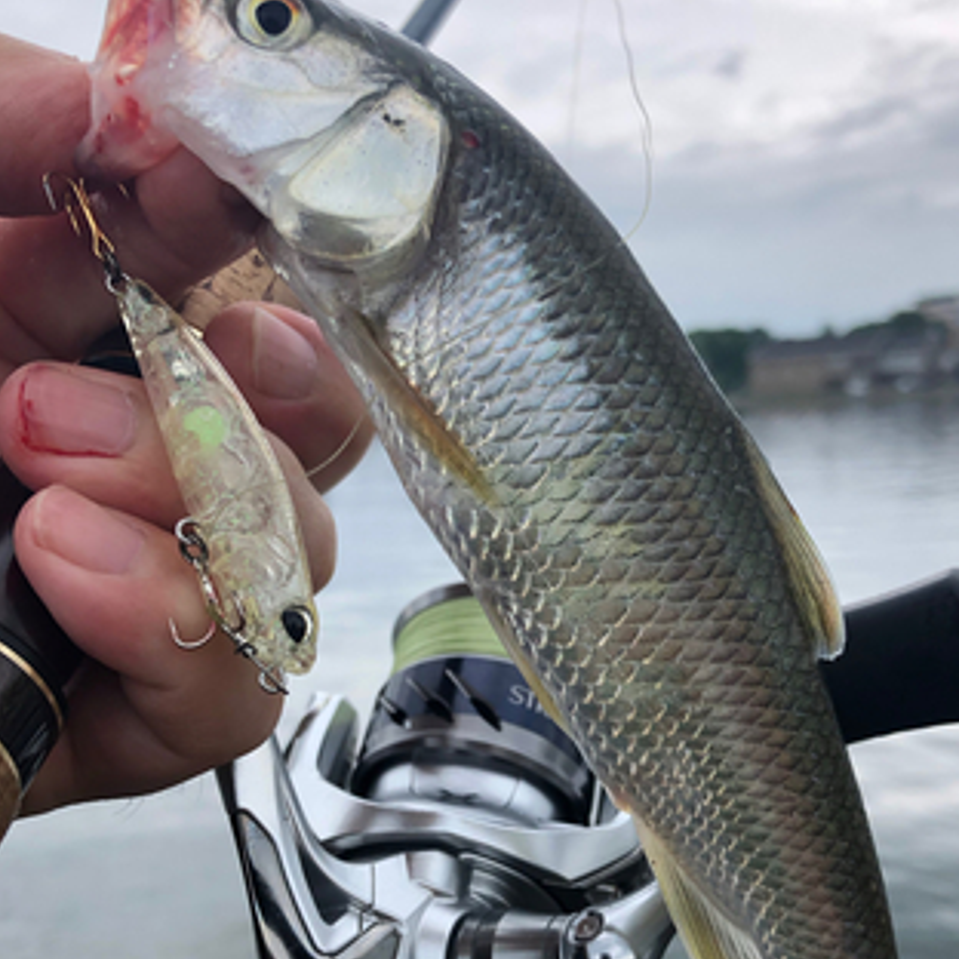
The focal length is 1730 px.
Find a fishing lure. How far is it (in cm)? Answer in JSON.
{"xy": [213, 471], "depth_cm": 20.2}
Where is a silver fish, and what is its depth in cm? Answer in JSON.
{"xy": [588, 548], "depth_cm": 19.8}
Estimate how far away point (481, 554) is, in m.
0.197
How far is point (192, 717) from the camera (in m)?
0.234
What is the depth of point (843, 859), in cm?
22.2
